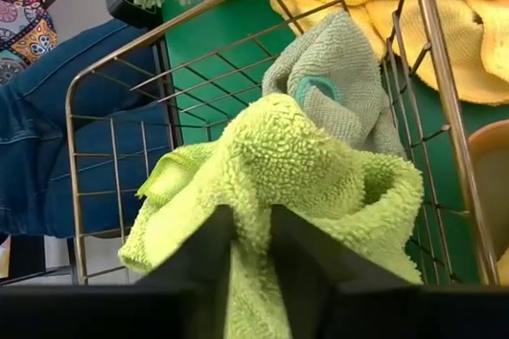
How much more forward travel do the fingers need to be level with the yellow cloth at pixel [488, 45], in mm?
81 mm along the approach axis.
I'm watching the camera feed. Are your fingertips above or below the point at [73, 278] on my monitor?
The fingertips appear above the point at [73, 278] in the image.
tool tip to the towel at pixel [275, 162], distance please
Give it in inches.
Looks like 0.9 in.
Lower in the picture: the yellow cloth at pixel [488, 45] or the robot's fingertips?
The robot's fingertips are lower in the picture.
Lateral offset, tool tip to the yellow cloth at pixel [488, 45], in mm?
131 mm to the right.
